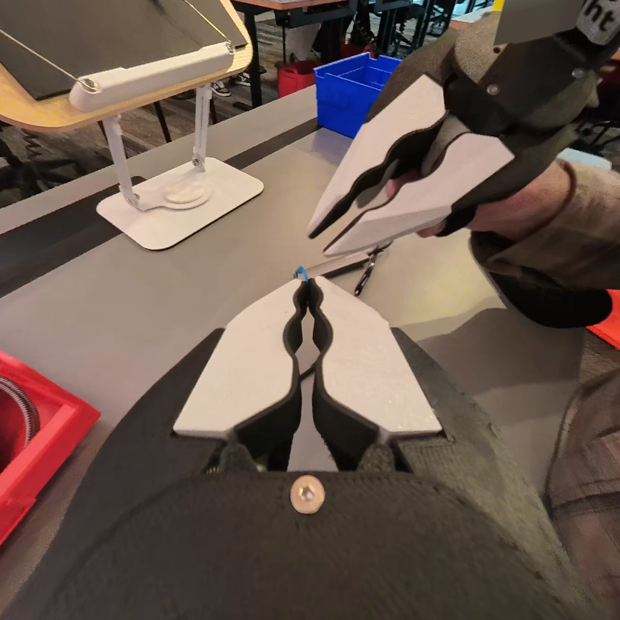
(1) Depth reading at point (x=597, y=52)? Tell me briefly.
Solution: Approximately 12.9 centimeters.
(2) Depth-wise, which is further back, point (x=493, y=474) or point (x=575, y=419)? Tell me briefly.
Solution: Point (x=575, y=419) is the more distant one.
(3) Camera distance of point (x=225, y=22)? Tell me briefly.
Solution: 35.7 centimeters.
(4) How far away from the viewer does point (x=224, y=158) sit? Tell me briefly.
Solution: 52.6 centimeters, roughly.
